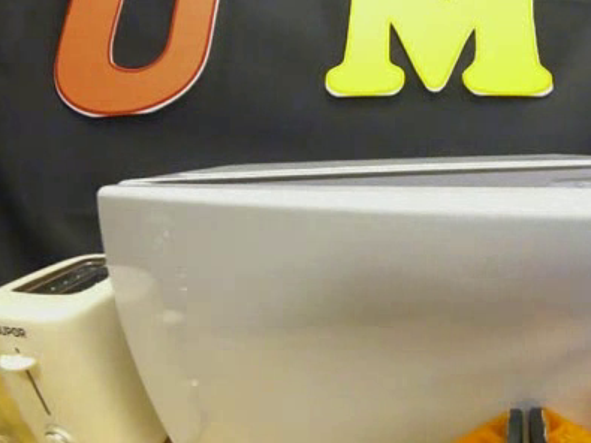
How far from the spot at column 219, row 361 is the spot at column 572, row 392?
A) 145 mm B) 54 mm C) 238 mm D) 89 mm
A) 145 mm
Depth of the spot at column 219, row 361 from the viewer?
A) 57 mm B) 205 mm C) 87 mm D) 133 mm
B) 205 mm
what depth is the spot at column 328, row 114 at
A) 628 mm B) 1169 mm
A) 628 mm
